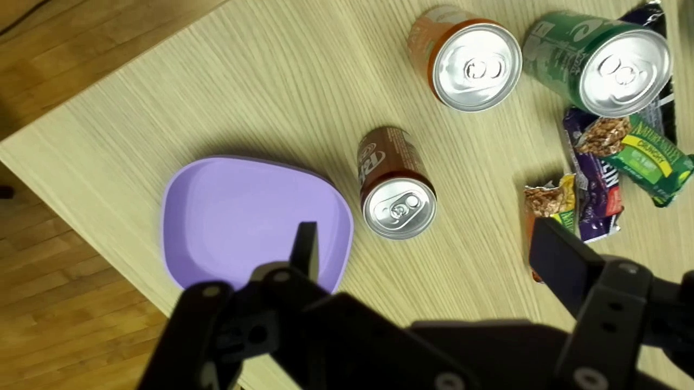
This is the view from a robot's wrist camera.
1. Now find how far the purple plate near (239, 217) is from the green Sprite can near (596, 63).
approximately 331 mm
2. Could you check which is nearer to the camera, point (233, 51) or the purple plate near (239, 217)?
point (233, 51)
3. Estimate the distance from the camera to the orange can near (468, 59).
approximately 240 mm
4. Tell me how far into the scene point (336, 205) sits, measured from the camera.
approximately 401 mm
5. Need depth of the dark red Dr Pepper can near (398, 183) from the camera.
approximately 276 mm
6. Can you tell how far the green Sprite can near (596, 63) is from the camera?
approximately 242 mm
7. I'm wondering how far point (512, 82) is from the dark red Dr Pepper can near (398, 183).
approximately 96 mm
